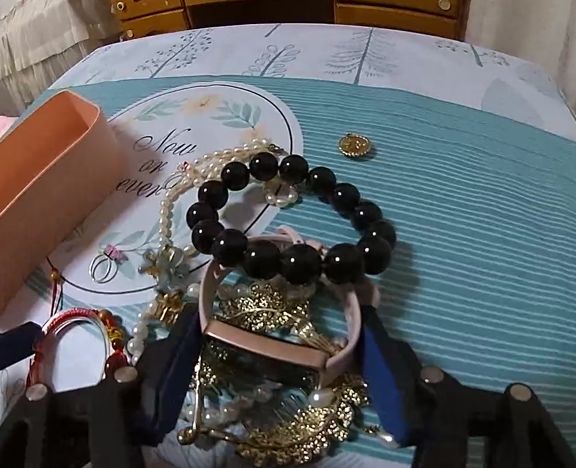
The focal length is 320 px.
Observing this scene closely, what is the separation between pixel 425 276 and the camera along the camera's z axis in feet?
0.44

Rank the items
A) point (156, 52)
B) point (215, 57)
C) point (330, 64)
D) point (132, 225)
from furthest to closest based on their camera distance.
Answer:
point (156, 52)
point (215, 57)
point (330, 64)
point (132, 225)

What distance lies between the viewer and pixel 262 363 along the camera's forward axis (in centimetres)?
11.0

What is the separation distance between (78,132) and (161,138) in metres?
0.10

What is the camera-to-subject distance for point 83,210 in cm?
17.7

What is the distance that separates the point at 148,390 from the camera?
7.0 cm

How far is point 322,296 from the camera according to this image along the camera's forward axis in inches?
5.35

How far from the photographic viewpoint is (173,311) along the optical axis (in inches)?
5.16

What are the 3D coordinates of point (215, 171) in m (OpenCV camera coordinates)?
(-0.042, -0.036, 0.182)

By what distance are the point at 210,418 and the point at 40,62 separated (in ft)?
5.65

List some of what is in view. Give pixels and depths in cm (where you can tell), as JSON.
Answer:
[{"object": "pink band watch", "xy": [276, 345]}, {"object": "black bead bracelet", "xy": [302, 222]}, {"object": "small gold pendant", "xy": [355, 144], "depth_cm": 18.1}]

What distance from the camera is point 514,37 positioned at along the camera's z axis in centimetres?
34.4

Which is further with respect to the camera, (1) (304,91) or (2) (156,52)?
(2) (156,52)

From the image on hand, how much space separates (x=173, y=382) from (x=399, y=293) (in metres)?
0.10

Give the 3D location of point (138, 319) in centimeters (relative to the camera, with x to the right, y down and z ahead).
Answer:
(-7.1, 4.1, 13.8)

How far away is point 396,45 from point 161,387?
12.96 inches

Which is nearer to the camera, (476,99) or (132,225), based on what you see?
(132,225)

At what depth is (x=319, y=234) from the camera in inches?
6.06
